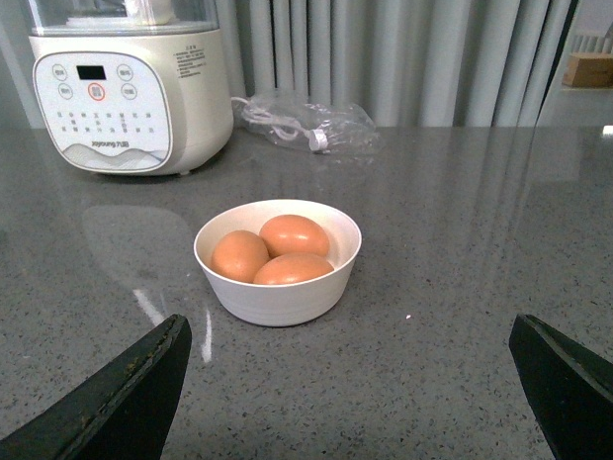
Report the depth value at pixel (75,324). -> Roughly 27.3 cm from the viewpoint.
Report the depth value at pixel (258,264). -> Roughly 27.1 cm from the viewpoint.
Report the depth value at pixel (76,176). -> Roughly 51.9 cm from the viewpoint.
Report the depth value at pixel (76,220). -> Roughly 41.3 cm from the viewpoint.
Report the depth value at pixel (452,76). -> Roughly 67.3 cm from the viewpoint.
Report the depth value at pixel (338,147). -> Roughly 57.2 cm from the viewpoint.
